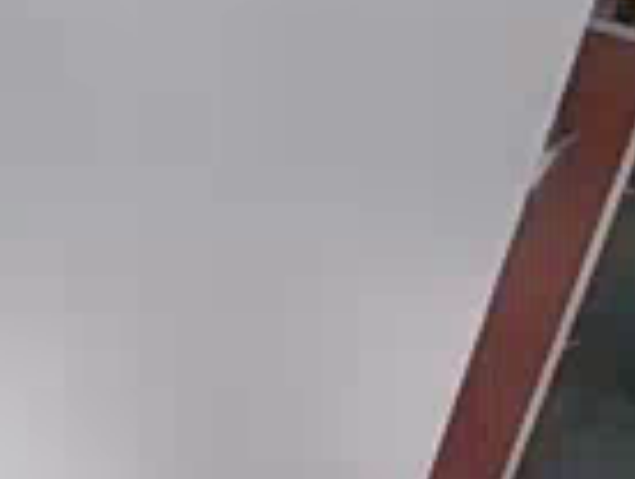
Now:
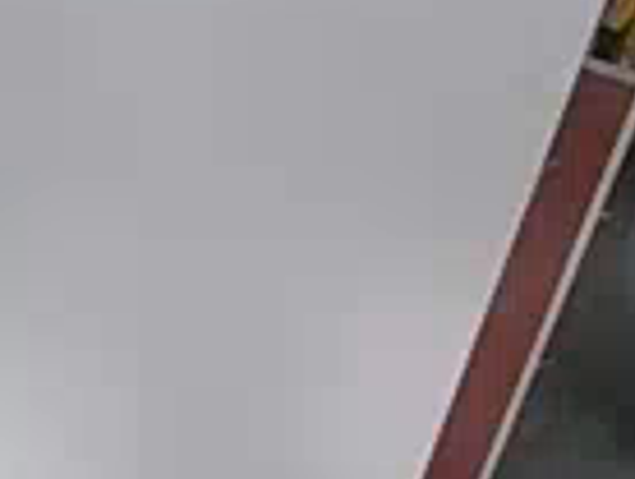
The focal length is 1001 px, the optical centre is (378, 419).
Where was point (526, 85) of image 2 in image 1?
[537, 21]
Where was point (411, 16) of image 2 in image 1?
out of view
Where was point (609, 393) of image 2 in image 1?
out of view
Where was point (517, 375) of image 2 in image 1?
[544, 355]
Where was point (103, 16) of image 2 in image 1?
out of view
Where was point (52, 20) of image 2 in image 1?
out of view
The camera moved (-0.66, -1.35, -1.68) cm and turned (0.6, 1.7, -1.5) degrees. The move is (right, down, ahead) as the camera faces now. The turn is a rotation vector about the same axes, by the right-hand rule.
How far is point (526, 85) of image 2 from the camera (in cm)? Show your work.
Same point in image 1: (537, 21)
Lens distortion: small
With the camera's turn undone = (537, 21) rotated by (-0.6, -1.7, 1.5) degrees = (516, 39)
Shift in y = 39 − 85 = -46 px
Pixels from centre = 39 − 419 = -380 px
Depth = (focal length × move down − pixels from centre × move ahead) / shift = (1001 × (-1.35) − (-380) × (-1.68)) / (-46) = (-1351.35 − 638.4) / (-46) = -1989.75 / (-46) = 43.3 cm
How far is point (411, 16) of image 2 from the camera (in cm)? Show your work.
Same point in image 1: out of view, so can't triangulate
Estimated depth ≈ 34.3 cm
